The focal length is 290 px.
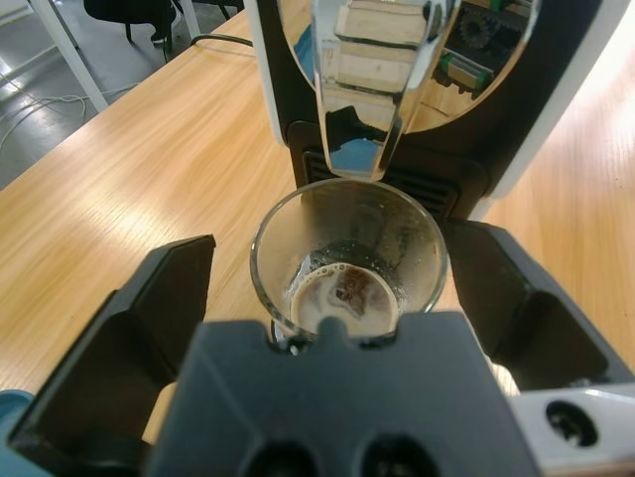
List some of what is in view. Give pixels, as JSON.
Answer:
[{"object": "clear glass", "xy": [348, 261]}]

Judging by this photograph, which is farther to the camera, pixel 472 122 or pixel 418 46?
pixel 472 122

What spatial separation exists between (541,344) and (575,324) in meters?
0.012

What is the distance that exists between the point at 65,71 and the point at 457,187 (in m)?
2.813

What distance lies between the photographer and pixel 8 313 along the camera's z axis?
212 millimetres

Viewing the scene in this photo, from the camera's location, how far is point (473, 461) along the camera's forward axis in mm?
38

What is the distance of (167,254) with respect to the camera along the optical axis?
0.089m

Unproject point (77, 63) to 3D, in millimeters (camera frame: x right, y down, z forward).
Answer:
(-910, -719, 1056)

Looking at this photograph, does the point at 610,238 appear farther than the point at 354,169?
Yes

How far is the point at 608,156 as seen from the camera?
0.287 m

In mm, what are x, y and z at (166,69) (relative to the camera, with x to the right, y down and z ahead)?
(-215, -256, 397)

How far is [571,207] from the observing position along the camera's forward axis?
254 mm

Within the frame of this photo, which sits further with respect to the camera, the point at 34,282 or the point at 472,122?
the point at 34,282

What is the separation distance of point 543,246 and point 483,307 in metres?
0.193

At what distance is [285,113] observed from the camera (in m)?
0.119

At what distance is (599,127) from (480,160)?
0.337 m

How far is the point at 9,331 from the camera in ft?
0.672

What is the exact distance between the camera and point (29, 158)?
1.460m
